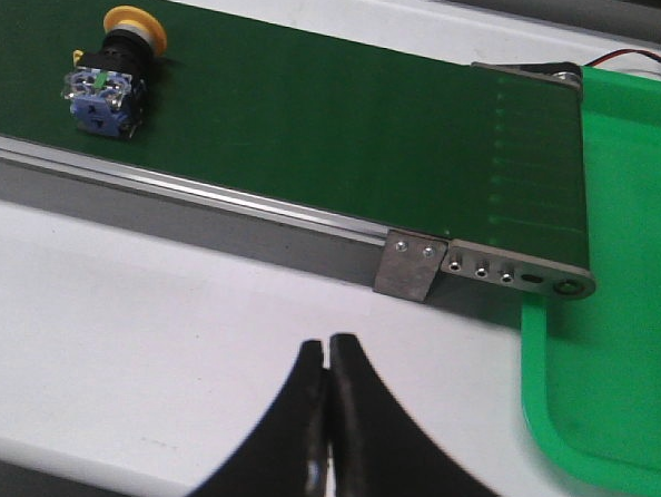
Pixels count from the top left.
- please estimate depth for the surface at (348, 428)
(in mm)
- The surface at (348, 428) sits about 80 millimetres away.
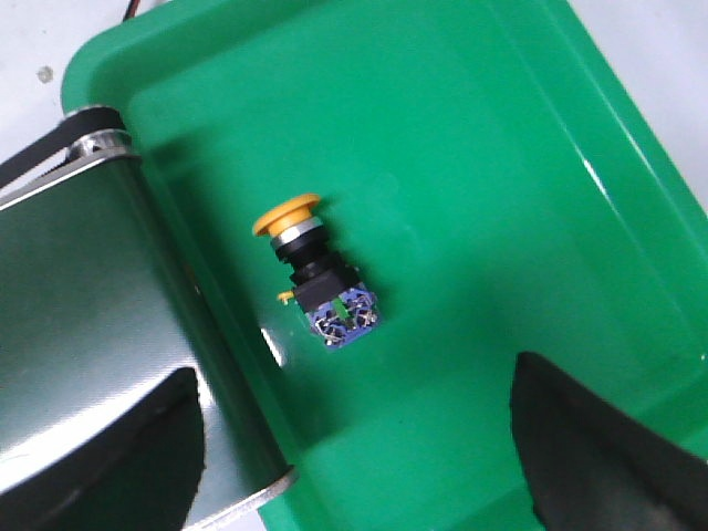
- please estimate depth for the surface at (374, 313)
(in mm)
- The surface at (374, 313) sits about 269 millimetres away.
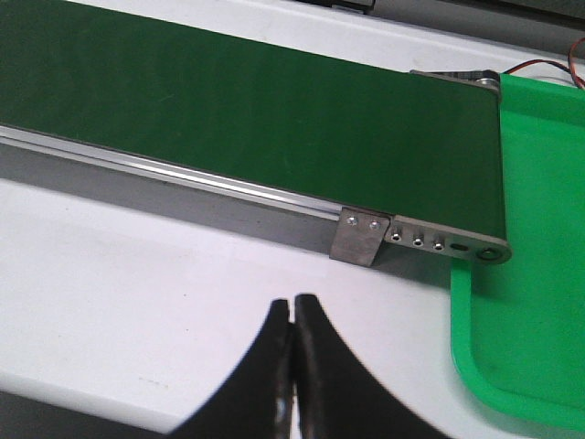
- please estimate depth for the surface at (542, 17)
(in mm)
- The surface at (542, 17) sits about 518 millimetres away.
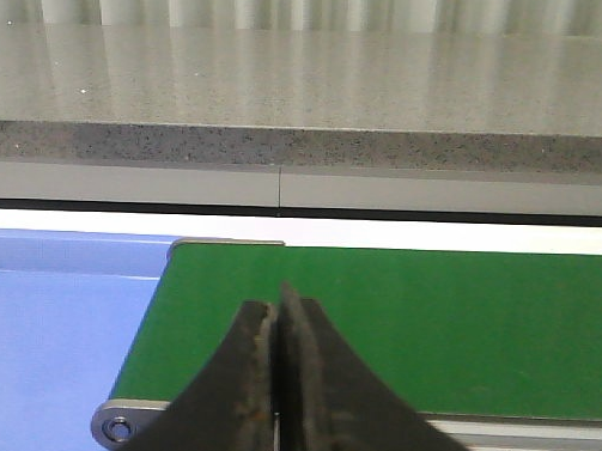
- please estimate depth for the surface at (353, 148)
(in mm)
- The surface at (353, 148) sits about 564 millimetres away.
